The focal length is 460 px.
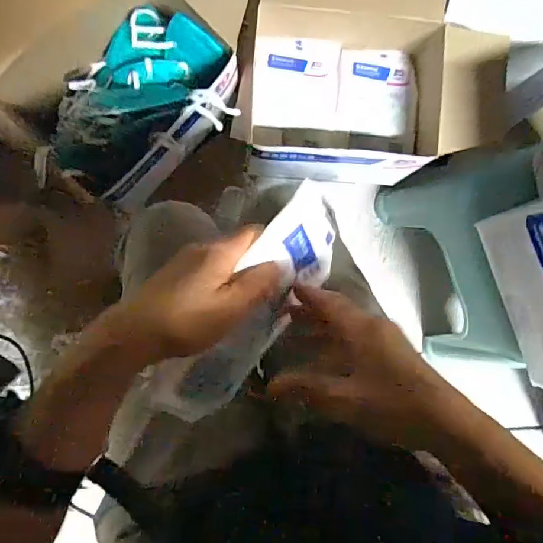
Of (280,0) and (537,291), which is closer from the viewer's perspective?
(537,291)

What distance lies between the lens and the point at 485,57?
629mm

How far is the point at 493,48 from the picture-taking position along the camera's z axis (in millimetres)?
625

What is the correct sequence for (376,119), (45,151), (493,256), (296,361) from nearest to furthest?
1. (296,361)
2. (45,151)
3. (493,256)
4. (376,119)

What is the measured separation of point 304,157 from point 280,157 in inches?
1.34

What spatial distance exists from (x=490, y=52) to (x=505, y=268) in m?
0.294

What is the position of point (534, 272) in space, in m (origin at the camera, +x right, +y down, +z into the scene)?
(0.333, 0.002, 0.584)

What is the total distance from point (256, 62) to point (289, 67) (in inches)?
2.02

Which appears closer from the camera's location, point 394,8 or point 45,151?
point 45,151

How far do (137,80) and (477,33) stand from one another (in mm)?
469

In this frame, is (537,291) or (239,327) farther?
(537,291)

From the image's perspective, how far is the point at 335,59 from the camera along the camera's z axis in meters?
0.715

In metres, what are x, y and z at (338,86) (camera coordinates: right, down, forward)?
(0.104, -0.288, 0.715)

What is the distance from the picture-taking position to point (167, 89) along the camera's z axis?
0.643 m

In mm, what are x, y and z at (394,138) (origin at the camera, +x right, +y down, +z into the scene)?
(188, -204, 708)

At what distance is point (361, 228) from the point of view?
94.8 centimetres

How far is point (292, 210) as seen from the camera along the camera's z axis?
33.8 centimetres

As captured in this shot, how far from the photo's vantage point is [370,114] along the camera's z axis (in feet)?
2.347

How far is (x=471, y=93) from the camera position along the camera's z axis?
64.4 centimetres

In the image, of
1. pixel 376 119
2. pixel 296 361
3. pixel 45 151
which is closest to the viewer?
pixel 296 361

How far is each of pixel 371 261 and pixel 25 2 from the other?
72.3 centimetres

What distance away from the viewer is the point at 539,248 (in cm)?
55.4

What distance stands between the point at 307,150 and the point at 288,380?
1.152ft
